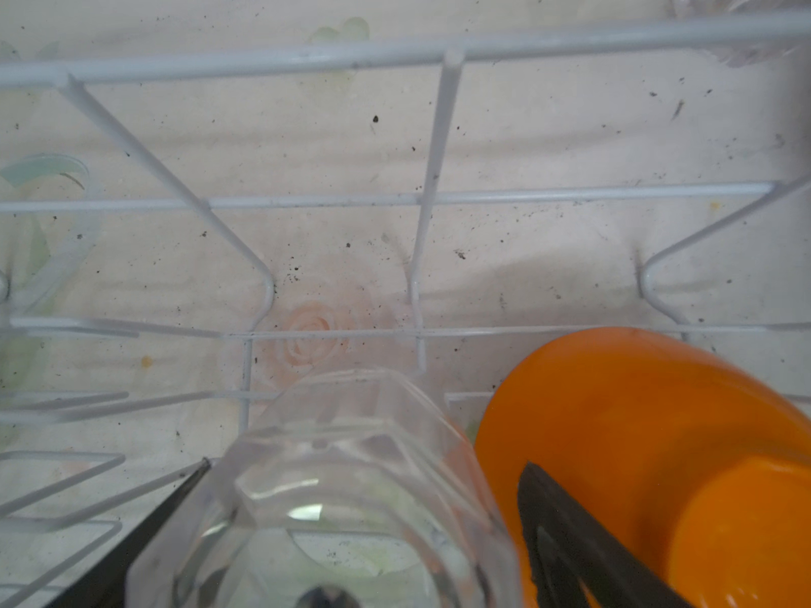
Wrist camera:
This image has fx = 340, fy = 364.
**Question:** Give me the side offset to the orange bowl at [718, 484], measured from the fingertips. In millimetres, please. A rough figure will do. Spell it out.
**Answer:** eighty-six millimetres to the right

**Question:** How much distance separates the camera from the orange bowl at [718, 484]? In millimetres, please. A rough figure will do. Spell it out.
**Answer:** eighty-three millimetres

